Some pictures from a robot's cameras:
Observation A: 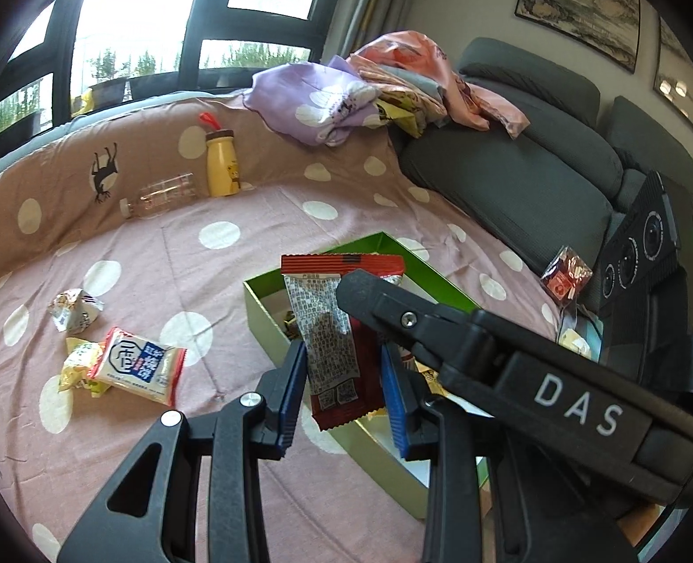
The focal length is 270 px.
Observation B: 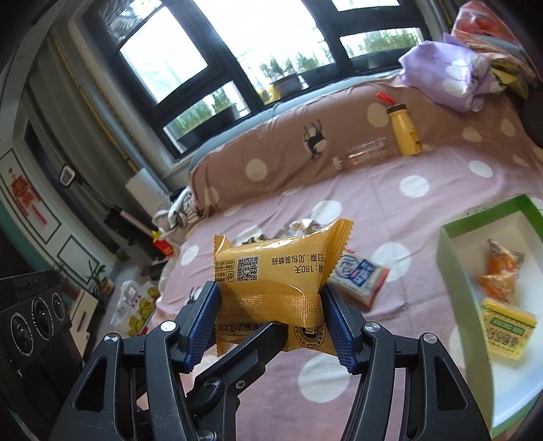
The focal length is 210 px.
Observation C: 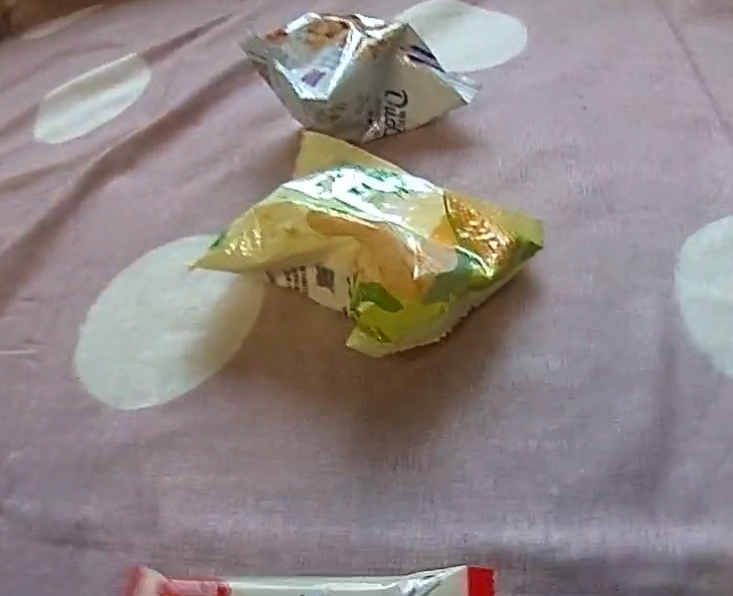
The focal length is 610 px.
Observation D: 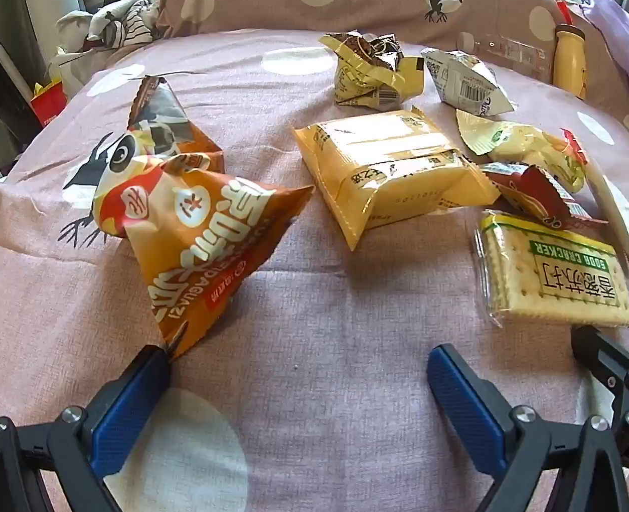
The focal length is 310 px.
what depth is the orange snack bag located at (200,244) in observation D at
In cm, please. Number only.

7.9

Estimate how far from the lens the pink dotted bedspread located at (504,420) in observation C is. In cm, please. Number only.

16.3

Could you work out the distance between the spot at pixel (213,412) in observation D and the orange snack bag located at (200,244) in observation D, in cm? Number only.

5.6

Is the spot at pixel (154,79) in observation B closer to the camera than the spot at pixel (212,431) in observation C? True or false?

False.

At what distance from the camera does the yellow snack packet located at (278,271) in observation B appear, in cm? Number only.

10.7

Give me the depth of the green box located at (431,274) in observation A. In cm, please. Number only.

32.8

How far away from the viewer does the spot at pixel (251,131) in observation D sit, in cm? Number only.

17.6

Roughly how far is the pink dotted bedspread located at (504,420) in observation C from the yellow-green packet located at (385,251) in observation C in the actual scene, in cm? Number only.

5.6

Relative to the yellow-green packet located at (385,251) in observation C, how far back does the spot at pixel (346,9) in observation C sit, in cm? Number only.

16.1

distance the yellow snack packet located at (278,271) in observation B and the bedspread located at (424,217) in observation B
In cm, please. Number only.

33.6

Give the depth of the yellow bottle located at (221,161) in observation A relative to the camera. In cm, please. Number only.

46.6

